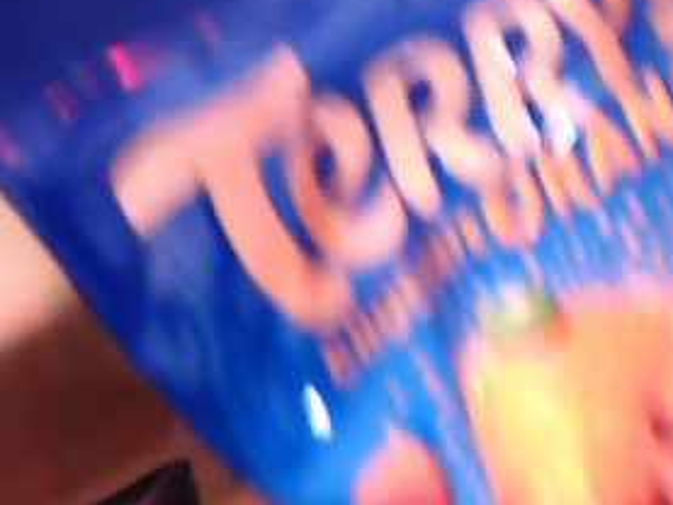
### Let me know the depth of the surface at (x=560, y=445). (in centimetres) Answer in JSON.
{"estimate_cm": 12.1}

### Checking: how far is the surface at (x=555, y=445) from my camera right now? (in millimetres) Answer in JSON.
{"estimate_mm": 121}

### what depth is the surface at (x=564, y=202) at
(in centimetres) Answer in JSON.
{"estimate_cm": 12.6}

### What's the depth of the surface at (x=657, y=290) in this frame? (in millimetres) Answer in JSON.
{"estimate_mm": 129}

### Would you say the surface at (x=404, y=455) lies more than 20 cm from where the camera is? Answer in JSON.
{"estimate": false}

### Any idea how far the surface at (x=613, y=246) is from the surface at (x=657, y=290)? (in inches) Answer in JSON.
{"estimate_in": 0.3}

